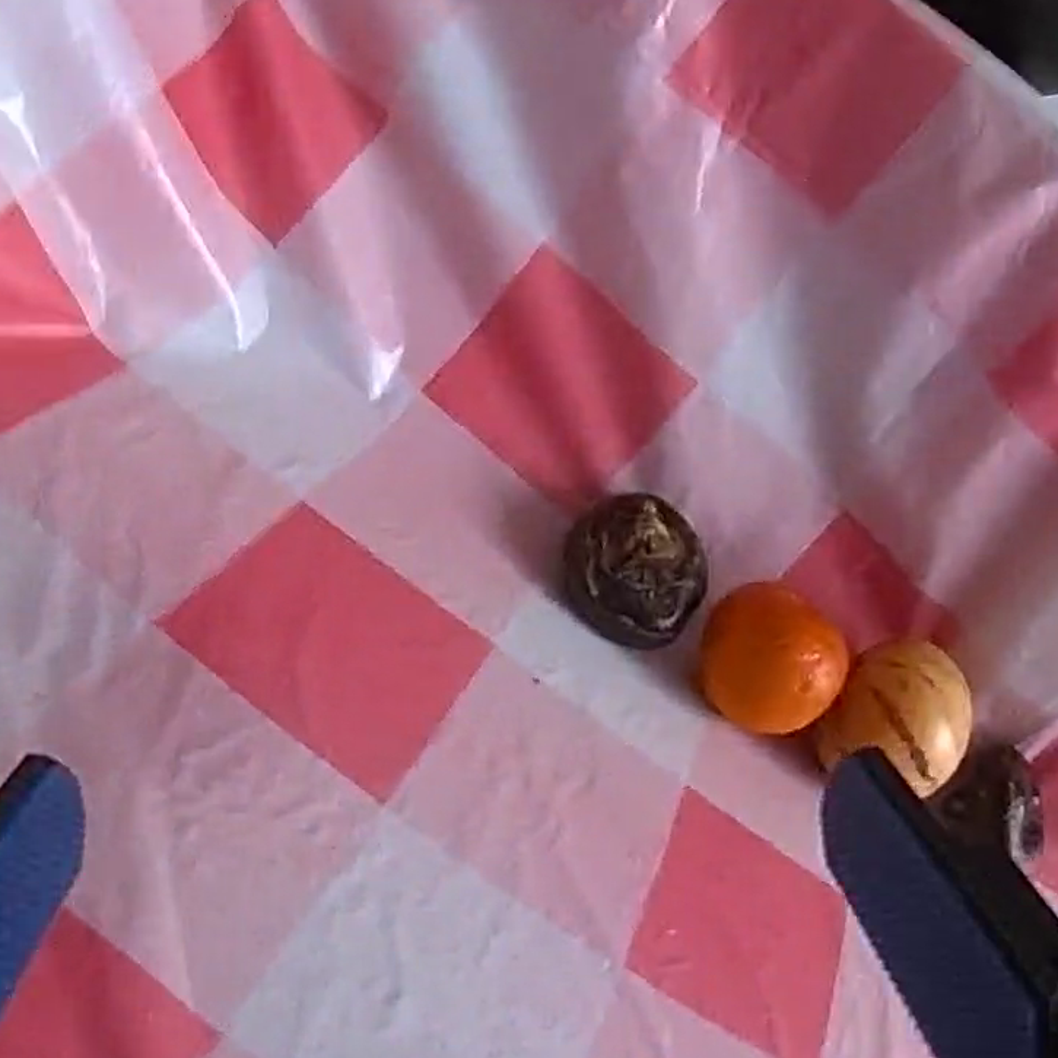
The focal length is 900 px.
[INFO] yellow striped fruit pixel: (899, 712)
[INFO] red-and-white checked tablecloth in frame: true
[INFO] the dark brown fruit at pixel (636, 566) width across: 39 millimetres
